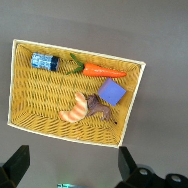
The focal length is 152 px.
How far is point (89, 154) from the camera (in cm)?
59.1
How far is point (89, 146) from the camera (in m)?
0.58
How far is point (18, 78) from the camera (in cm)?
48.1
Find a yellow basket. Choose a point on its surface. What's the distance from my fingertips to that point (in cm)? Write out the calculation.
Where the fingertips would meet: at (75, 149), depth ~ 16.4 cm
Yellow basket: at (12, 92), depth ~ 47.7 cm
Ahead = object depth - fingertip depth = 47.7 - 16.4 = 31.3 cm
Right of the fingertips ~ -21.9 cm
Down from the fingertips ~ -6.6 cm
Total distance = sqrt(ahead**2 + right**2 + down**2) = sqrt(31.3**2 + (-21.9)**2 + (-6.6)**2) = 38.8 cm
